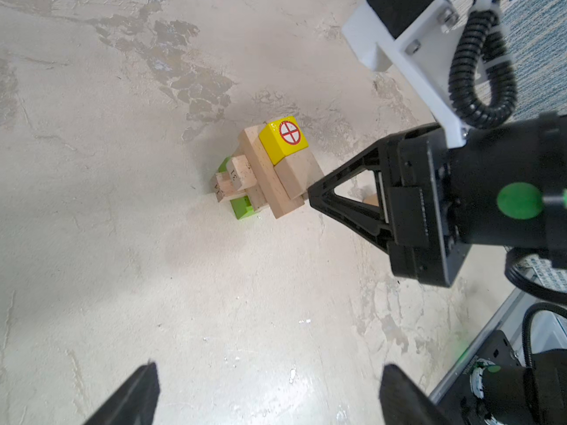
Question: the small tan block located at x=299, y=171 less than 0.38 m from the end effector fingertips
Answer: yes

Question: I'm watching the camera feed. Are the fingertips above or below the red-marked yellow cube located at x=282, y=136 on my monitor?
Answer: below

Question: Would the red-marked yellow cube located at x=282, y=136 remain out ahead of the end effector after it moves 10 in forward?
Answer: no

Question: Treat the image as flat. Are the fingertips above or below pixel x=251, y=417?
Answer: above

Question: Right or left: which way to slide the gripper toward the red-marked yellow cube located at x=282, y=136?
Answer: right

